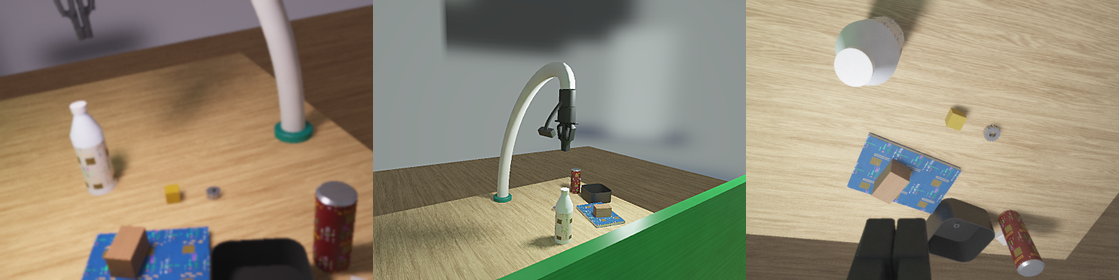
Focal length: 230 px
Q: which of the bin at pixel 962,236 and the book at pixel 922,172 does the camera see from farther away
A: the bin
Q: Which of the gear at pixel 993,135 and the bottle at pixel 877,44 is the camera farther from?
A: the gear
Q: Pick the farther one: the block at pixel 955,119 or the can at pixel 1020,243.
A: the can
